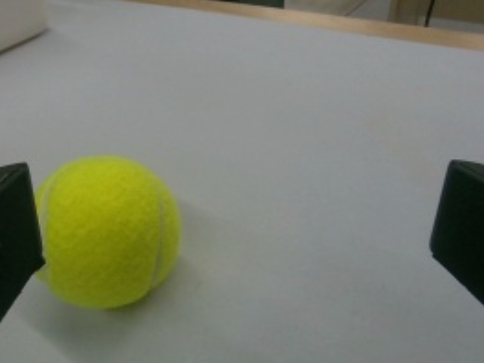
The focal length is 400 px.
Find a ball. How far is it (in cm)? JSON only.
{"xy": [107, 231], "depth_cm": 14.7}
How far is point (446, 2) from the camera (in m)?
1.393
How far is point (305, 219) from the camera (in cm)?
21.6
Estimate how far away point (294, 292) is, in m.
0.182
